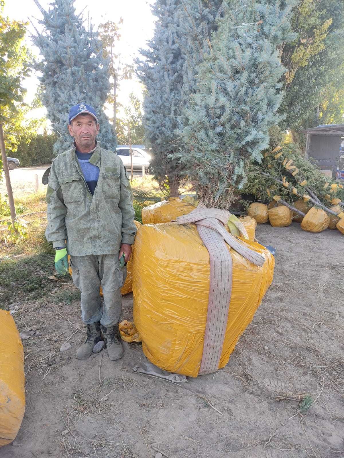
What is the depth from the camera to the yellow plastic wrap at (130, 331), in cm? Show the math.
Edges: (129, 321), (129, 343)
Real size across the line of sight ≈ 18.1 cm
Apparent size = 343 - 321 = 22 px
Focal length ≈ 290 px
Depth = focal length × real size / apparent size = 290 × 18.1 / 22 = 238.6 cm
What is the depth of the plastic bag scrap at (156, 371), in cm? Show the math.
Edges: (135, 365), (187, 380)
Real size across the line of sight ≈ 38.1 cm
Apparent size = √((187 - 135)² + (380 - 365)²) = 54 px
Depth = focal length × real size / apparent size = 290 × 38.1 / 54 = 204.6 cm
